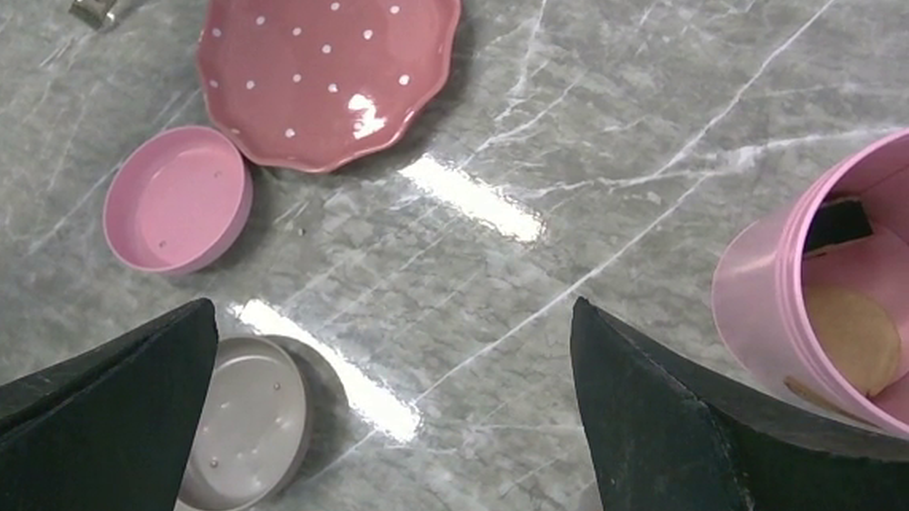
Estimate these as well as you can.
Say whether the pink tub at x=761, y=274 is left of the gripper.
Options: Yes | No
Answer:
No
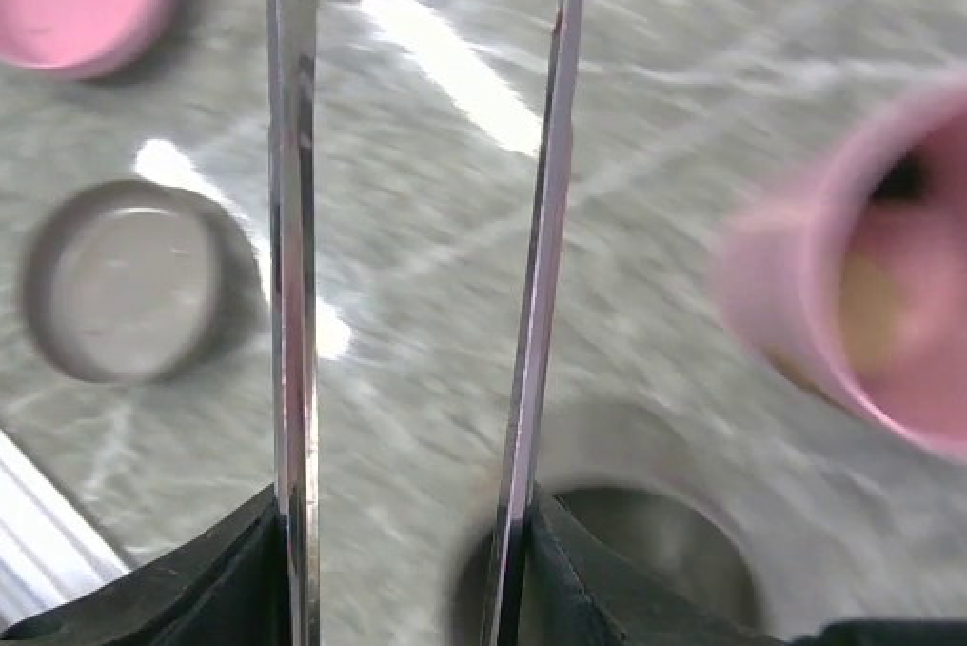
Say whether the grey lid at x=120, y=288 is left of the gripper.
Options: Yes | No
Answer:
Yes
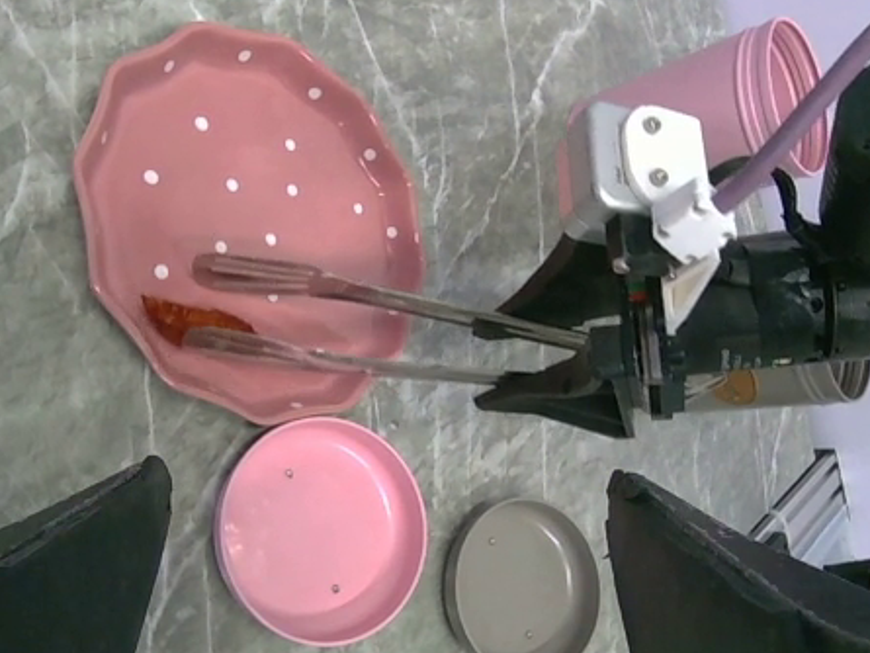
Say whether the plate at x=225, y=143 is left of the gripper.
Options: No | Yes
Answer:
Yes
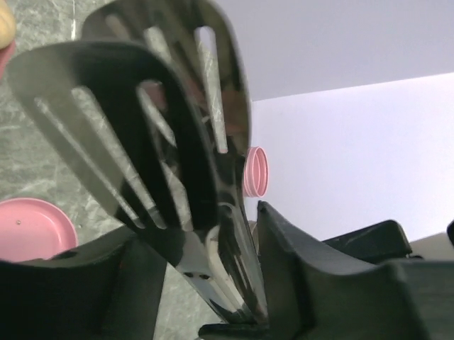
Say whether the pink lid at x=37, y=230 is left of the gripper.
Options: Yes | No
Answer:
Yes
